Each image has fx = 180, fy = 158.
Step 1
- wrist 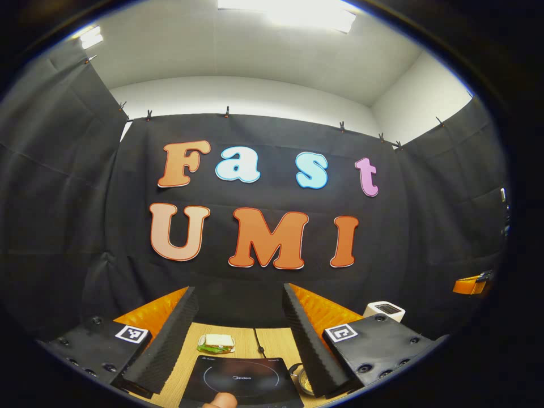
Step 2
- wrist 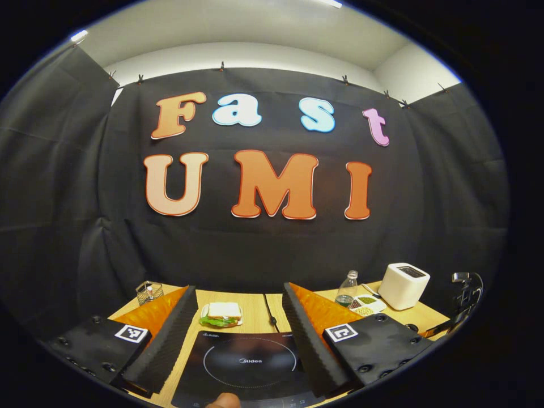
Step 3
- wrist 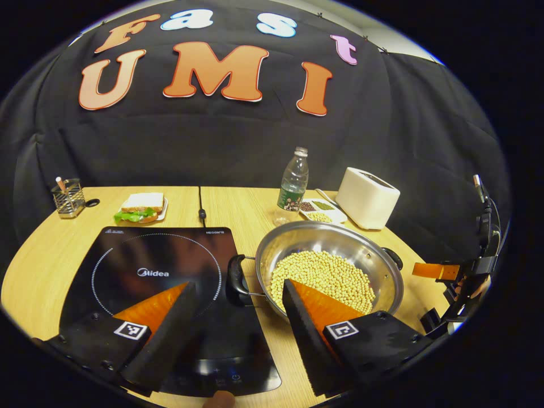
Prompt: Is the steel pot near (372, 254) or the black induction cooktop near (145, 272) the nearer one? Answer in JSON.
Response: {"estimate": "black induction cooktop"}

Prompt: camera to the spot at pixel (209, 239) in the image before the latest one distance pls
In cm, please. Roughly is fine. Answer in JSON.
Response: {"estimate_cm": 75}

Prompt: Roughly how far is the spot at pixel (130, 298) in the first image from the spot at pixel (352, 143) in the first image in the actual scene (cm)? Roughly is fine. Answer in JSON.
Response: {"estimate_cm": 181}

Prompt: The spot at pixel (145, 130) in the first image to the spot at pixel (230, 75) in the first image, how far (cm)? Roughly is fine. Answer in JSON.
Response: {"estimate_cm": 145}

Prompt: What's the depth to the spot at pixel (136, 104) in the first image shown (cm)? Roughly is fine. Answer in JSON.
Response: {"estimate_cm": 124}

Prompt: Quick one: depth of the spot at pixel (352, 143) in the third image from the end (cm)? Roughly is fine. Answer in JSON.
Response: {"estimate_cm": 115}

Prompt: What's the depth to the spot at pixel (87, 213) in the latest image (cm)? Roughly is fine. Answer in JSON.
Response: {"estimate_cm": 32}

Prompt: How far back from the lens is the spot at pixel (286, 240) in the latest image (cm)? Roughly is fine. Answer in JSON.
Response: {"estimate_cm": 35}

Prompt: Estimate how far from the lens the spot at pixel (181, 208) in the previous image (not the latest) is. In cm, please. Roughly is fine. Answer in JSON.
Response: {"estimate_cm": 74}

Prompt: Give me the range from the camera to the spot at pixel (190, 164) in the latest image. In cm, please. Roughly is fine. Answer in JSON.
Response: {"estimate_cm": 66}

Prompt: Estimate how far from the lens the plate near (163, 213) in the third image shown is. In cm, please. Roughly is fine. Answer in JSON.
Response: {"estimate_cm": 41}

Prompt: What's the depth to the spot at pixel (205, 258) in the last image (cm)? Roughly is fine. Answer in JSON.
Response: {"estimate_cm": 26}

